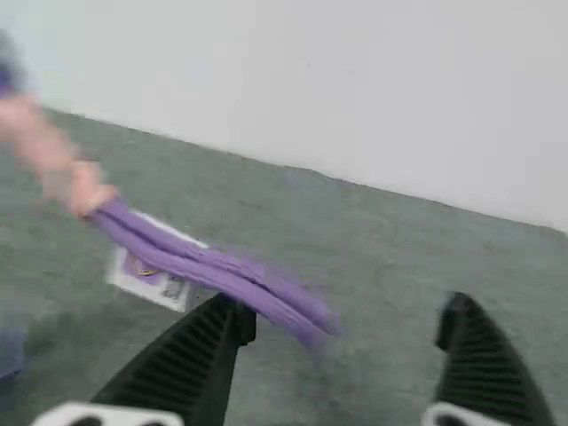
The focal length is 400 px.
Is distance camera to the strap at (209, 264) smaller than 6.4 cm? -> no
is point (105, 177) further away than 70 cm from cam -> no
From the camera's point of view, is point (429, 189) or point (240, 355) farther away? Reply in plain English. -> Probably point (429, 189).
